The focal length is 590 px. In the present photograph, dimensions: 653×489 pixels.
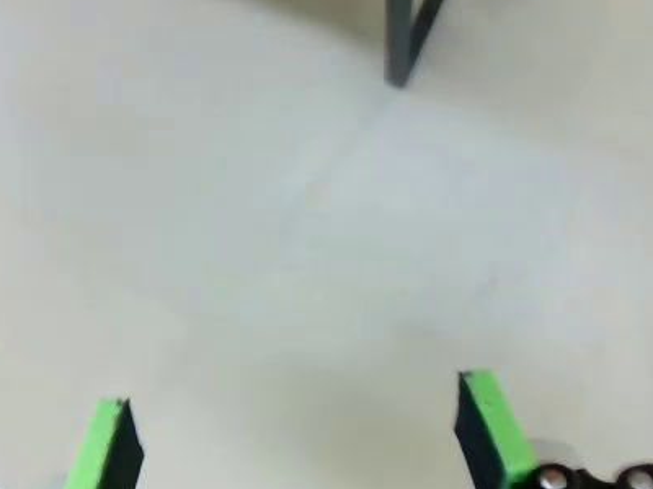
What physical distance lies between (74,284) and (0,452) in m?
0.150

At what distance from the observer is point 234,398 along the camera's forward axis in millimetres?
347

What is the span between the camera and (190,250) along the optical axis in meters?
0.351

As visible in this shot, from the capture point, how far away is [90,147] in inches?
14.12

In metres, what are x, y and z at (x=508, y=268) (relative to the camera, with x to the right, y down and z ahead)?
(0.106, 0.014, 0.329)

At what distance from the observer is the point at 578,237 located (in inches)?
12.75

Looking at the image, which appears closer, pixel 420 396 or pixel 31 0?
pixel 420 396

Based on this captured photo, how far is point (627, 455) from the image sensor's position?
0.315 metres

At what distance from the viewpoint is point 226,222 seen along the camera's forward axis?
348 millimetres

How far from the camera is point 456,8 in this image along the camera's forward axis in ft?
1.096

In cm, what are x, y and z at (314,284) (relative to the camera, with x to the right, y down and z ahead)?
(-0.7, 2.3, 34.2)

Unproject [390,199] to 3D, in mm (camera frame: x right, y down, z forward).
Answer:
(38, -26, 337)

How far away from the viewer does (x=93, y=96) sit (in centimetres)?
35.8

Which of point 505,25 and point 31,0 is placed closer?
point 505,25

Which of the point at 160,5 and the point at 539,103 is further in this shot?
the point at 160,5

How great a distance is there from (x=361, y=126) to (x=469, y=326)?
0.133 meters

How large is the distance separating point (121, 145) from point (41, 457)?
228 mm

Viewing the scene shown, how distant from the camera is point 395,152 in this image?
337 millimetres

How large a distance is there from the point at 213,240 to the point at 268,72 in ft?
0.356

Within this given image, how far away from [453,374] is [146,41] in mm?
284

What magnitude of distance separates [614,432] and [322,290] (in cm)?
20.2
